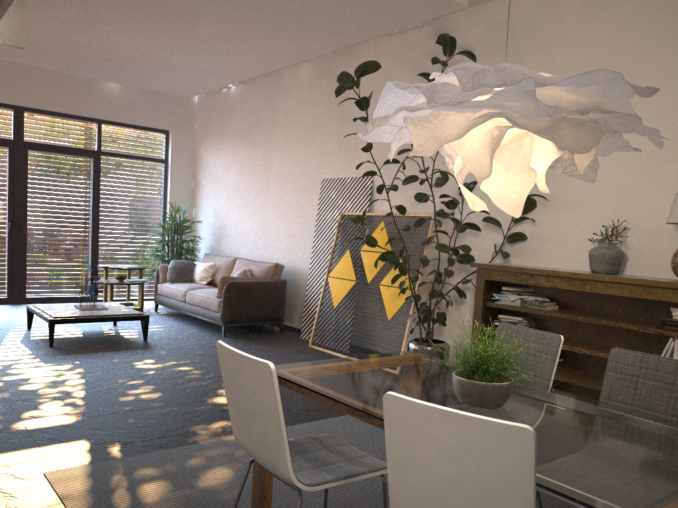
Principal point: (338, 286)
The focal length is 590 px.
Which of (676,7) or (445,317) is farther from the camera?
(445,317)

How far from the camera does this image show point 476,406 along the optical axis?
7.37 ft

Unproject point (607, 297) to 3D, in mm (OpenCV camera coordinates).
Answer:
(2064, 90, 4506)

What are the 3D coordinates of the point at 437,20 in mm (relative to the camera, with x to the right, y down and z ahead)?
(989, -2662, 5860)

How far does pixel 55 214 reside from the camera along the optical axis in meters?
9.06

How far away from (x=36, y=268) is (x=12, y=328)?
2342 mm

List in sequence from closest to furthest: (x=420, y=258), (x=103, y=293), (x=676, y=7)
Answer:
1. (x=676, y=7)
2. (x=420, y=258)
3. (x=103, y=293)

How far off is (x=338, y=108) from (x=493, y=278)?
3332mm

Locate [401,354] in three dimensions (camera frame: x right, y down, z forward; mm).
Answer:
(341, 370, 3191)

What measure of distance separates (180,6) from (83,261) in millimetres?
5102

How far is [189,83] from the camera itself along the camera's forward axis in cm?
868

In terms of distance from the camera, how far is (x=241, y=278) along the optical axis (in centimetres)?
739

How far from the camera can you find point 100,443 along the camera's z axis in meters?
3.54

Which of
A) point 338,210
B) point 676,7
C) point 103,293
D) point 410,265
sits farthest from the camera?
point 103,293

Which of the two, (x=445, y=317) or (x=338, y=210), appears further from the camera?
(x=338, y=210)

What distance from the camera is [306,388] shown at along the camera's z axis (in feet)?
7.85

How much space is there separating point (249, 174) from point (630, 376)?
23.1ft

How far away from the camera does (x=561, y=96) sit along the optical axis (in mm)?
1932

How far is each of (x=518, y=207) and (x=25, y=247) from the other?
856cm

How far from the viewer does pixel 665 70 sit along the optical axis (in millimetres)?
4205

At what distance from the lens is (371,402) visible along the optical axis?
223 centimetres

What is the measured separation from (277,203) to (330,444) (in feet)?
19.8

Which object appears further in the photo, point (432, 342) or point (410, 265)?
point (410, 265)
